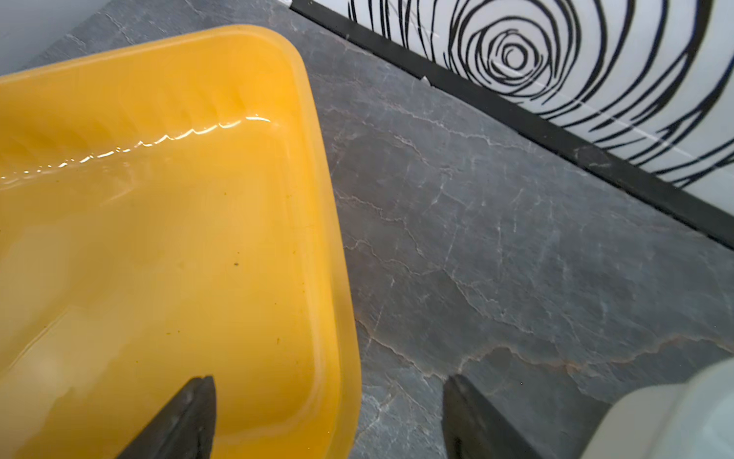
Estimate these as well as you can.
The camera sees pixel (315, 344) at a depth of 19.7 centimetres.
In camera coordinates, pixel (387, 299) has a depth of 20.9 centimetres.
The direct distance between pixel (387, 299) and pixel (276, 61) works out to 15.7 centimetres.
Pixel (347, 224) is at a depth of 22.6 centimetres.
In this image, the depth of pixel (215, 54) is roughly 20.5 centimetres.
